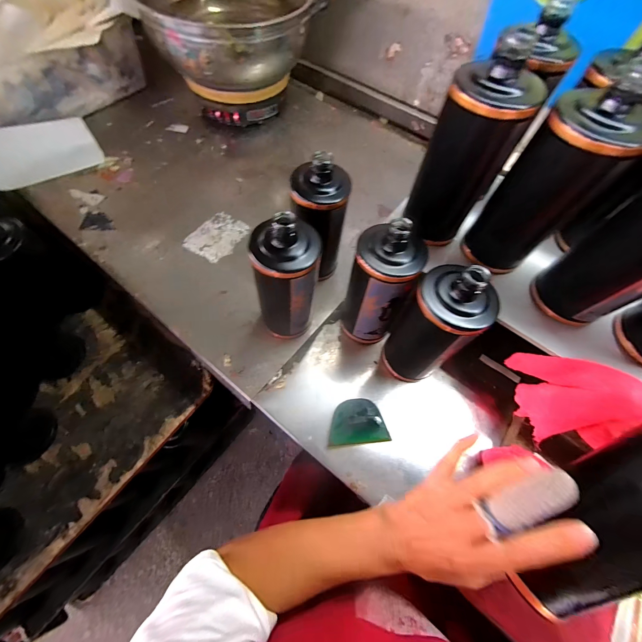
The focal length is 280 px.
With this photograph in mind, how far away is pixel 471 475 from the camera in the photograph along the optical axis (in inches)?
8.96

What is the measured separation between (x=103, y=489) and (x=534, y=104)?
0.70 m

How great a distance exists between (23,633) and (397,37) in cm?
137.2

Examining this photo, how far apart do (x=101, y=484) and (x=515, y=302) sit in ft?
2.12

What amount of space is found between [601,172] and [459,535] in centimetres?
32.3

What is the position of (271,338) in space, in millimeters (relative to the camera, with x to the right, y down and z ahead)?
(-76, 28, 432)

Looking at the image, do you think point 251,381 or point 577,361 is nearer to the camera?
point 577,361

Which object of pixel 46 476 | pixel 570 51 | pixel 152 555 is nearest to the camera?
pixel 570 51

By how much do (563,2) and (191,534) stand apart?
4.124 feet

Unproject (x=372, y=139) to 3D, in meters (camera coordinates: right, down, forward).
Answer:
(0.117, -0.417, 0.643)

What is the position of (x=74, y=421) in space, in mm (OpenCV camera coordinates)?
(-401, 164, 457)

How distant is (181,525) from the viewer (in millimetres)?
840

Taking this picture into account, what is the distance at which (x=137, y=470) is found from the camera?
43.5cm

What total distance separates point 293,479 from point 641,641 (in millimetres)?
437

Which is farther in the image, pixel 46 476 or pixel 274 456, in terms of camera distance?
pixel 274 456

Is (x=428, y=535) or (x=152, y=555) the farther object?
(x=152, y=555)

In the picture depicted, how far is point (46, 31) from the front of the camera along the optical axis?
476mm

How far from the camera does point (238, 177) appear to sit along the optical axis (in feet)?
1.91

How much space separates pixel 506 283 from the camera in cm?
36.7

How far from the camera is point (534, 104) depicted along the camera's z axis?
0.24m

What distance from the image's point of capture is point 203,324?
0.43 m

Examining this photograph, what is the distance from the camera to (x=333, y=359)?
423 millimetres

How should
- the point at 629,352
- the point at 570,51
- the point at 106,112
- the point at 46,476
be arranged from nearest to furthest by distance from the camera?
the point at 570,51, the point at 629,352, the point at 46,476, the point at 106,112
